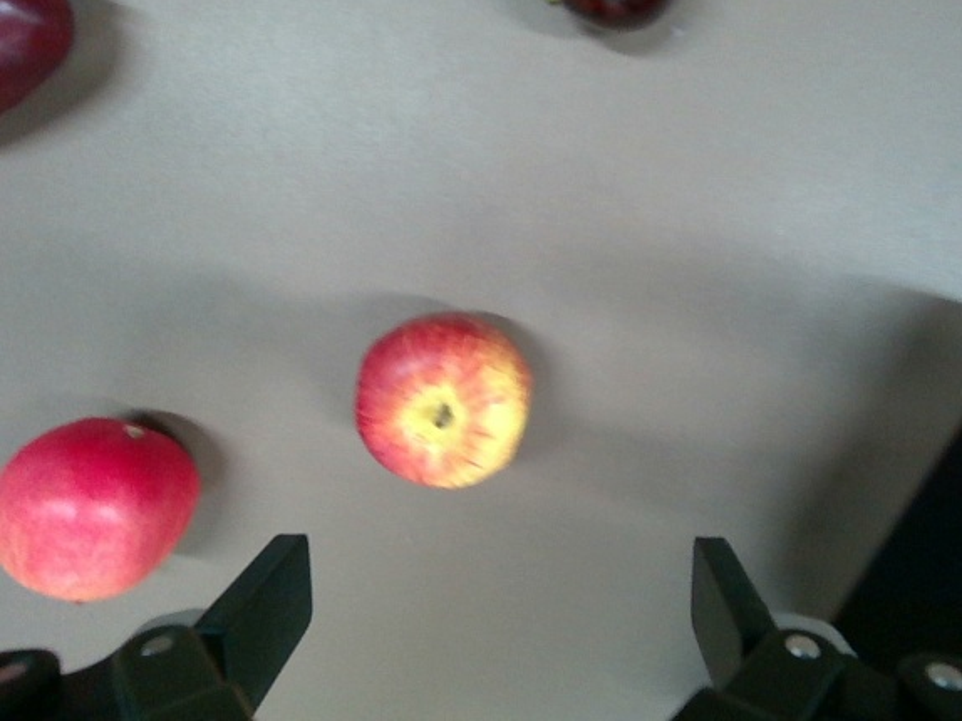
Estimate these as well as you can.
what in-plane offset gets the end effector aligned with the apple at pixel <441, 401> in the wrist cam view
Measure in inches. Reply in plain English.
Move 1.2 inches left and 0.9 inches up.
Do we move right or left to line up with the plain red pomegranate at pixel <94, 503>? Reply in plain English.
Looks like left.
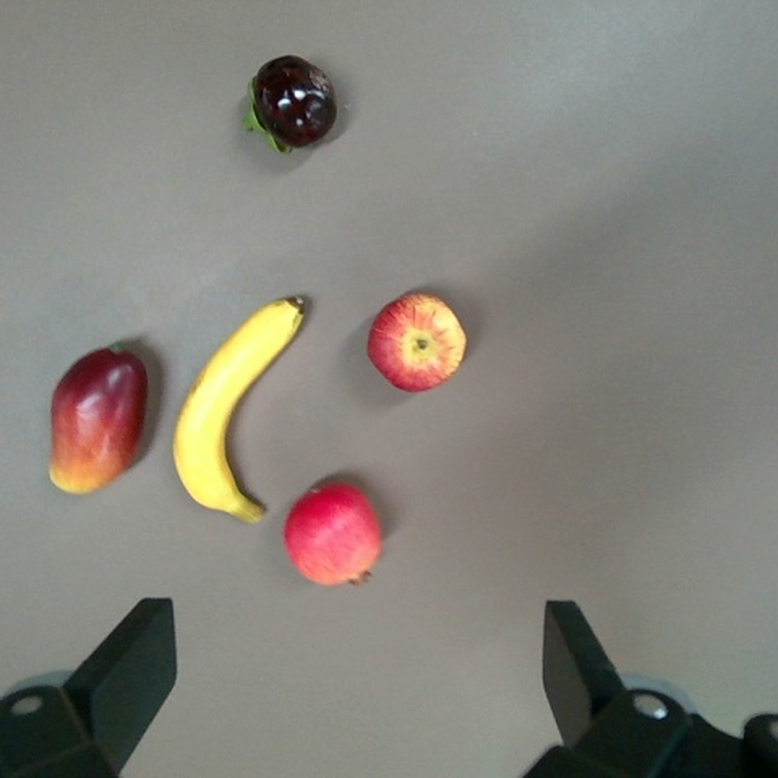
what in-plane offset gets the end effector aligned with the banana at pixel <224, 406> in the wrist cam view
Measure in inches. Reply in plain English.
Move 5.0 inches left and 1.0 inches up.
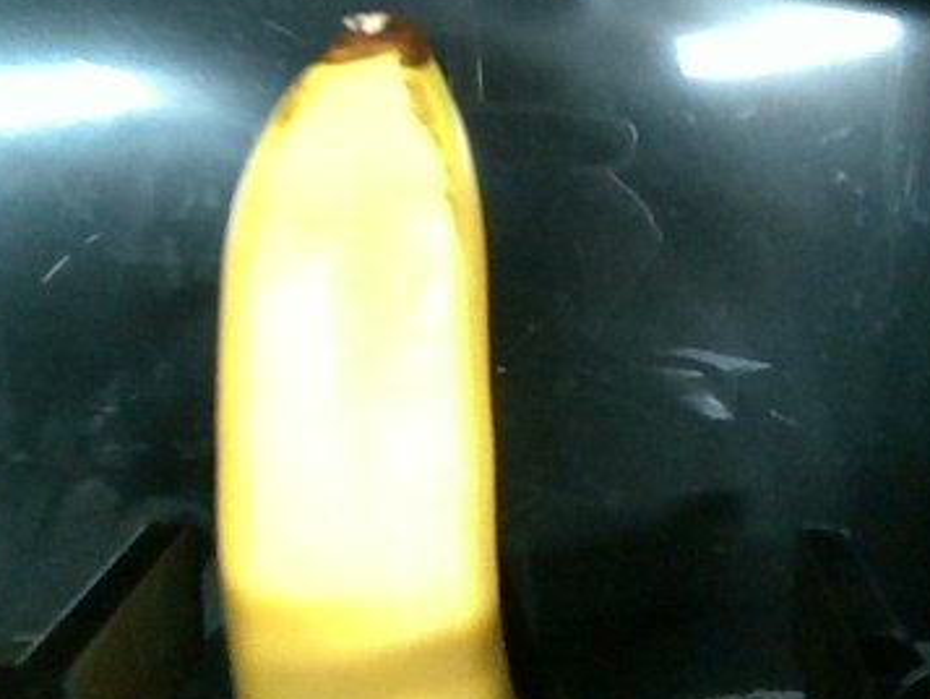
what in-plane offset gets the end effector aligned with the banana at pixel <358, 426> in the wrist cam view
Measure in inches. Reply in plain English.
Move 0.6 inches left and 1.5 inches up.
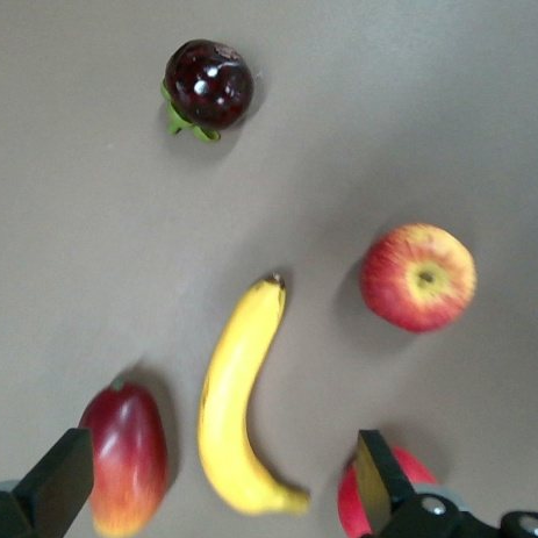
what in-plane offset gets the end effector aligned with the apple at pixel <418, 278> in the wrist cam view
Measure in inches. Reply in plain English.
Move 4.6 inches right and 2.1 inches up.
